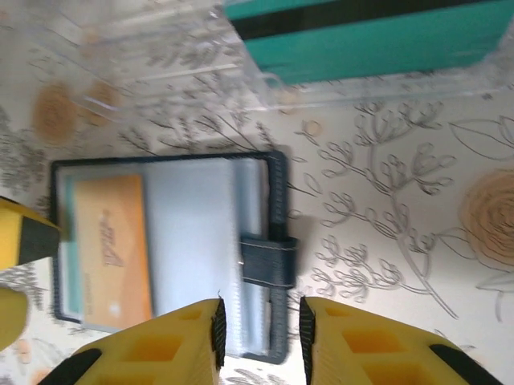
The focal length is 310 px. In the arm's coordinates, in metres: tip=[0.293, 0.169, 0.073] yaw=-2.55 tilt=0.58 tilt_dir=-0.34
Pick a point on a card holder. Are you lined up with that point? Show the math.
Card holder: at (268, 253)
Going straight down, the gripper lands at: (307, 268)
Error right in the image: about -0.014 m
Error up in the image: about 0.009 m
Image right, in the arm's axes = (cos(yaw), sin(yaw)) = (cos(-2.55), sin(-2.55)) = (-0.830, -0.558)
Image up, in the arm's axes = (-sin(yaw), cos(yaw)) = (0.558, -0.830)
Move = error right * image right + error up * image up = -0.014 * (-0.830, -0.558) + 0.009 * (0.558, -0.830) = (0.017, 0.000) m
Goal = tip + move = (0.293, 0.169) + (0.017, 0.000) = (0.310, 0.169) m
Length of the move = sqrt(0.017^2 + 0.000^2) = 0.017 m
Lined up (within 0.02 m)? 0.017 < 0.02, so yes
